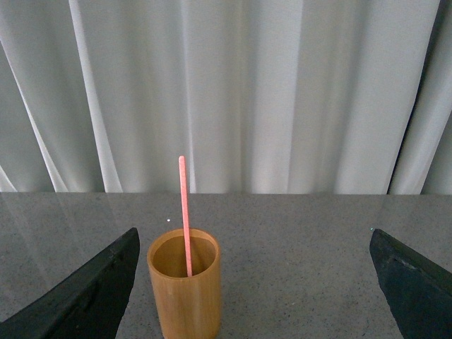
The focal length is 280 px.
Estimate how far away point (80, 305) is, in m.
0.066
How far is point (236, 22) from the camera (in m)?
0.479
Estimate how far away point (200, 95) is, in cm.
52.7
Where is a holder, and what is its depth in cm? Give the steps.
Position in the image: (185, 289)
Edges: (152, 284), (220, 283)
Size in pixels = sqrt((220 - 152)^2 + (284 - 283)^2) = 68 px
Real size: about 7.5 cm
Distance from the camera = focal length * real size / size in pixels = 280 * 7.5 / 68 = 30.9 cm
